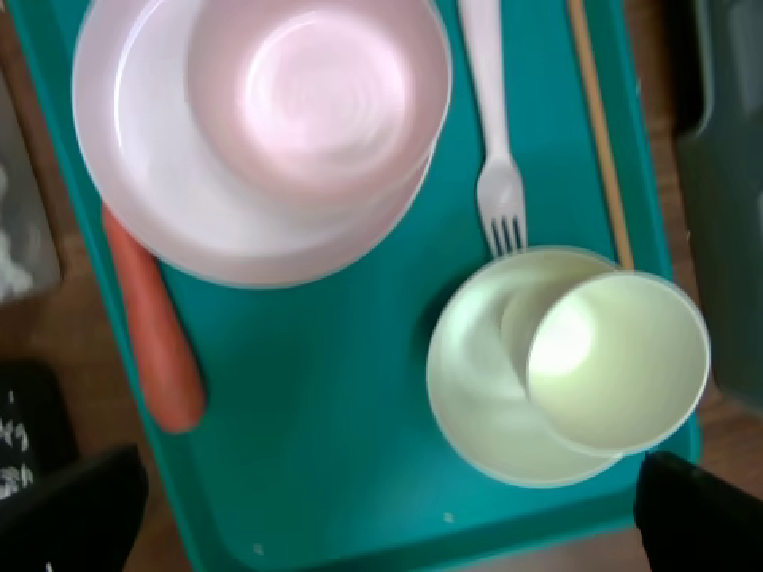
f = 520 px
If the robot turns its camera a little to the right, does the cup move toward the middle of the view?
yes

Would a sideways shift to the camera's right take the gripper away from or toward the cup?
toward

